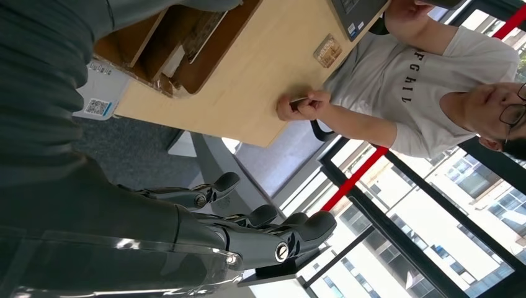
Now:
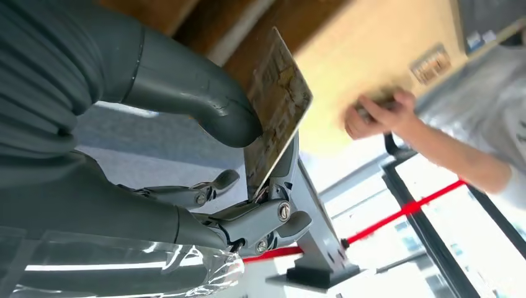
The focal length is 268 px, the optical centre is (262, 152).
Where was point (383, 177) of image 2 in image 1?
[321, 168]
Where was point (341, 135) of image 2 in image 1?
[274, 121]
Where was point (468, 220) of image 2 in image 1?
[397, 189]
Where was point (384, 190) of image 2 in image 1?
[326, 181]
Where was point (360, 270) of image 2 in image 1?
[322, 251]
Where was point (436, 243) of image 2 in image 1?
[378, 215]
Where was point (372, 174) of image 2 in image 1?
[312, 169]
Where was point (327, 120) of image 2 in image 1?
[259, 110]
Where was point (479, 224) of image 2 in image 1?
[405, 189]
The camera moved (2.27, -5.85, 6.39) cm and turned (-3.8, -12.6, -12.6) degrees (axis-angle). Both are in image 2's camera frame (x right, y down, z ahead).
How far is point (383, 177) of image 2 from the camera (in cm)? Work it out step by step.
Same point in image 1: (321, 168)
Lens distortion: small
Corrected for the turn = (321, 168) rotated by (3.8, 12.6, 12.6) degrees = (383, 171)
Parallax in y = 171 - 177 = -6 px, too small to triangulate
Depth: about 377.0 cm
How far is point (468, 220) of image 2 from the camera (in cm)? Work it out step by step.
Same point in image 1: (397, 189)
Lens distortion: small
Corrected for the turn = (397, 189) rotated by (3.8, 12.6, 12.6) degrees = (467, 215)
Parallax in y = 215 - 220 = -5 px, too small to triangulate
Depth: about 313.5 cm
